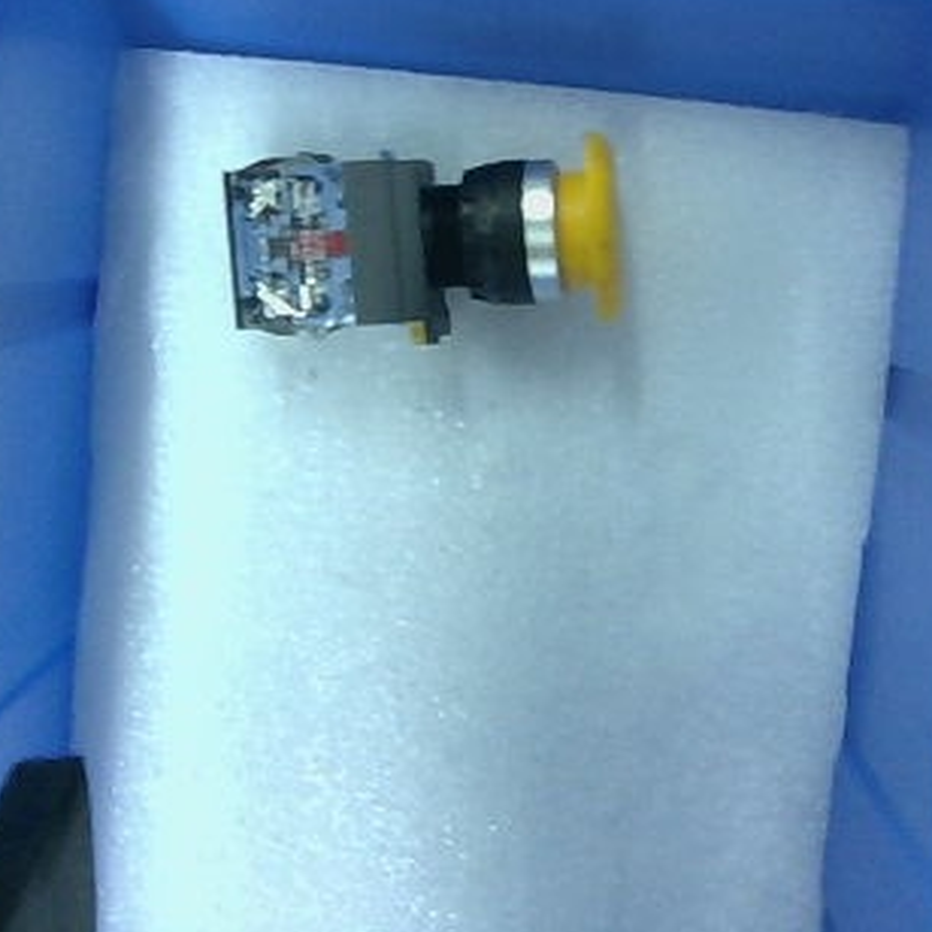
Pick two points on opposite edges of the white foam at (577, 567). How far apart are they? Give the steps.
Real span ≈ 16.6 cm
Edge pixels: (94, 524), (853, 592)
Span in pixels = √((853 - 94)² + (592 - 524)²) = 762 px
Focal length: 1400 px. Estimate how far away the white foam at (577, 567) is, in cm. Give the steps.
Depth = focal length × real span / span in pixels = 1400 × 16.6 / 762 = 30.5 cm
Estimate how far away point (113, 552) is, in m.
0.313
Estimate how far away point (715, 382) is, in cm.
30.1
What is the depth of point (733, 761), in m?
0.302
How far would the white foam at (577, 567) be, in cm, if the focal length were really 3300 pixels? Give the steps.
Depth = focal length × real span / span in pixels = 3300 × 16.6 / 762 = 71.9 cm
